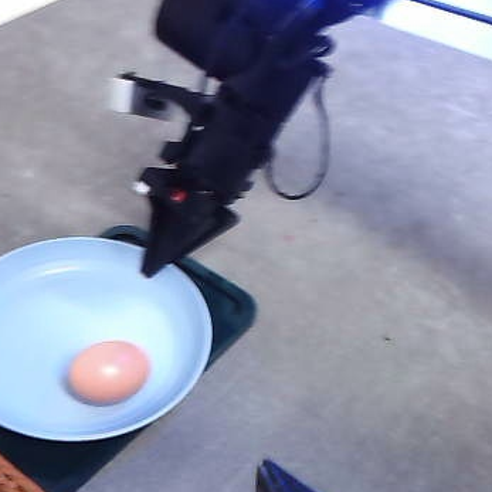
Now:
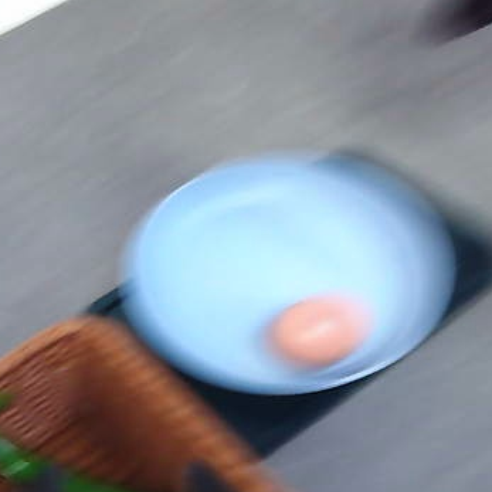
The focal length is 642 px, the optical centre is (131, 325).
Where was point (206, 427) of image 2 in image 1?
[4, 477]
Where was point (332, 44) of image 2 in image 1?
[106, 136]
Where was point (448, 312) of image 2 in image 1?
[208, 359]
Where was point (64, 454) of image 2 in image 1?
out of view
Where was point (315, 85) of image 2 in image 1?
[93, 171]
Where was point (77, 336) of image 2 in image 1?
out of view
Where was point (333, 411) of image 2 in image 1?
[121, 452]
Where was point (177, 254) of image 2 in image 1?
out of view
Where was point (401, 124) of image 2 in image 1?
hidden
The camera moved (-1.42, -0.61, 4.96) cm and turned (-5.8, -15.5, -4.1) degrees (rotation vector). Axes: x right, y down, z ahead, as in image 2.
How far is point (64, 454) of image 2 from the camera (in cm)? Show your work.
Same point in image 1: out of view, so can't triangulate
Depth by eye ≈ 40.2 cm
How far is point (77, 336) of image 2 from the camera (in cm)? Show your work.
Same point in image 1: out of view, so can't triangulate
Depth by eye ≈ 39.2 cm
